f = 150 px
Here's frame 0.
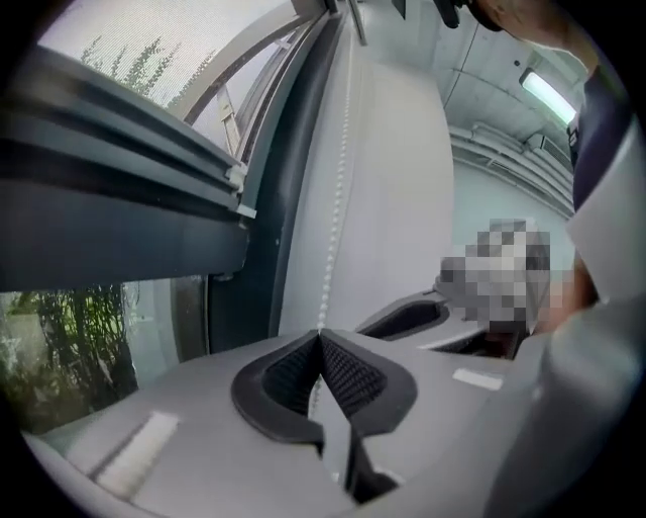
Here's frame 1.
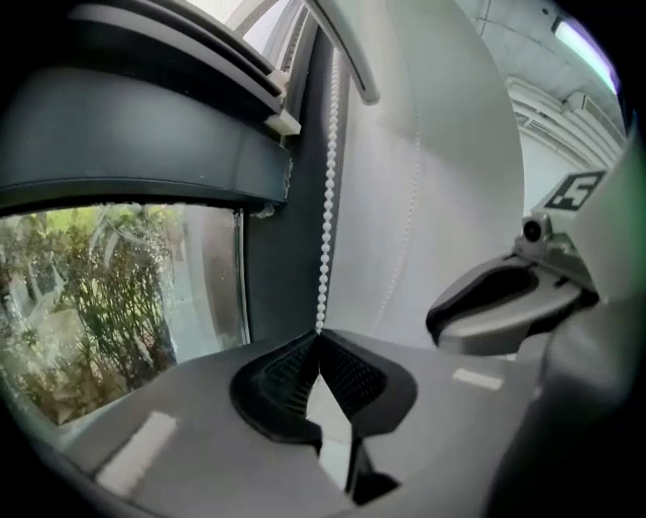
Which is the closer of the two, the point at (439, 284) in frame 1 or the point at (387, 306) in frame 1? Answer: The point at (439, 284) in frame 1.
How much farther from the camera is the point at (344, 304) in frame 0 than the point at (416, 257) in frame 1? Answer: 0.052 meters.
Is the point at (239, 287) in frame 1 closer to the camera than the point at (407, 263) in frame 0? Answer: No.
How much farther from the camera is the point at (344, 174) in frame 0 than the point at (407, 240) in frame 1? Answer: 0.050 meters.
